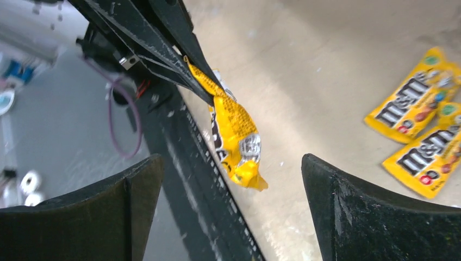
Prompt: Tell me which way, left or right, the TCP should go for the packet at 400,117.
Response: Confirmed: right.

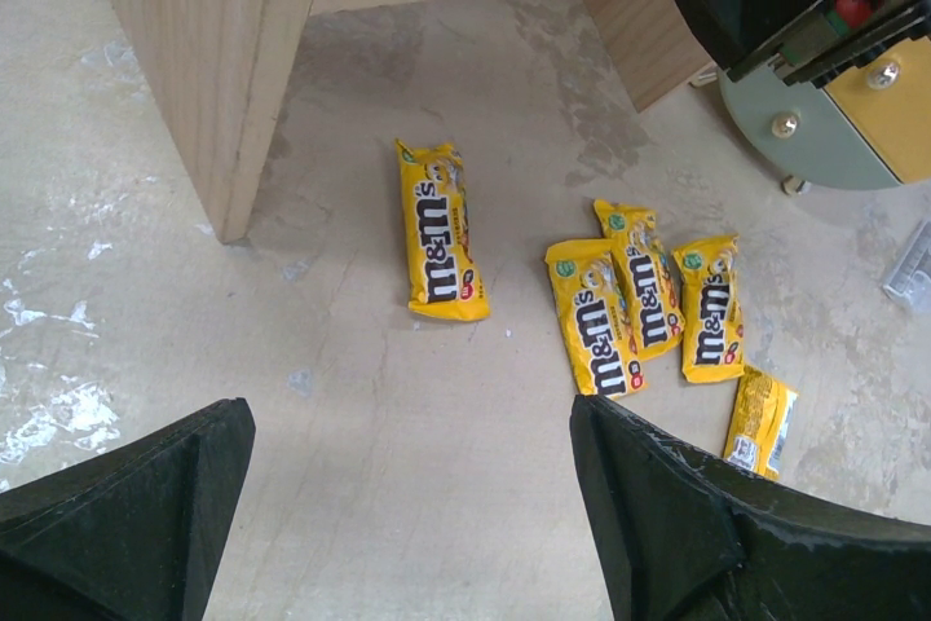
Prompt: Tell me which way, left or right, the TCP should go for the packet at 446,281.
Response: Confirmed: right.

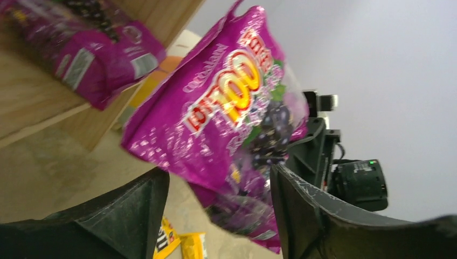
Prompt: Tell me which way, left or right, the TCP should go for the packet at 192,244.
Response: Confirmed: left.

